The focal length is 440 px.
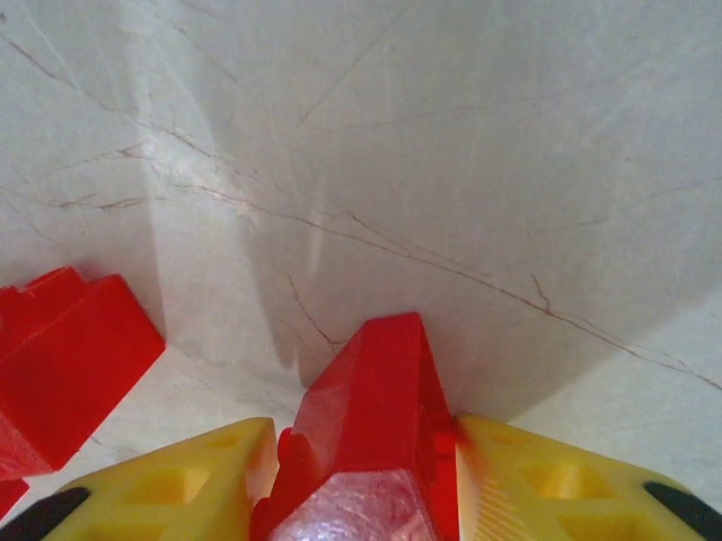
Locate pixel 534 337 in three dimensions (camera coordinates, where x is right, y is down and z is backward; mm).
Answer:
(31, 12, -78)

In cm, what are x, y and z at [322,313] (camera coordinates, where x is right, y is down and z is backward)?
(-0.6, 0.8, -8.3)

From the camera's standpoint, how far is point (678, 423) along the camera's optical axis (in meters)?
0.081

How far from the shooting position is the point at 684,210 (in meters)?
0.064

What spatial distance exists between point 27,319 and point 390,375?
6.1 cm

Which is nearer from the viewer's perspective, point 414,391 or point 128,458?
point 414,391

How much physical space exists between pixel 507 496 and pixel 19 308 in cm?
8.3

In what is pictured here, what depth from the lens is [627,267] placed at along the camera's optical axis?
6.9 cm

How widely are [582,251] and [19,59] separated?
0.094 metres

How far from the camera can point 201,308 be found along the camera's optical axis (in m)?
0.088

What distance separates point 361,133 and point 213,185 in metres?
0.027

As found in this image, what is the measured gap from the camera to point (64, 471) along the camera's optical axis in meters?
0.125

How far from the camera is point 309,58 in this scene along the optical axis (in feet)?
0.205

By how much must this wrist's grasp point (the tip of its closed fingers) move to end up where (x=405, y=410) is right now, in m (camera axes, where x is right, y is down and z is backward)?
(0.006, -0.015, 0.030)

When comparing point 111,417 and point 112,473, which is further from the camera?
point 111,417

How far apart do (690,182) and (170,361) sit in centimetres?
9.9

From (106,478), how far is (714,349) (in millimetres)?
99

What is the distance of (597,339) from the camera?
7.6cm

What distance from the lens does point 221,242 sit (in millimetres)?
80

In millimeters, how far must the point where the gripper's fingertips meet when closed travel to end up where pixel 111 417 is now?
65

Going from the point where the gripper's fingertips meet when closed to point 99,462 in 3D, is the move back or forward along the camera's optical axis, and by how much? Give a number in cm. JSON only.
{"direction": "forward", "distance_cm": 2.7}

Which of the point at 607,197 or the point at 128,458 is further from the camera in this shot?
the point at 128,458

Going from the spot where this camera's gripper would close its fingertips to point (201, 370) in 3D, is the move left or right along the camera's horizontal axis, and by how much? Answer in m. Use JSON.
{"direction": "left", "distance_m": 0.035}

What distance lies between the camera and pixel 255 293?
84 millimetres

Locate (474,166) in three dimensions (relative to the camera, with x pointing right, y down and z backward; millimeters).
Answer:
(18, -16, -66)
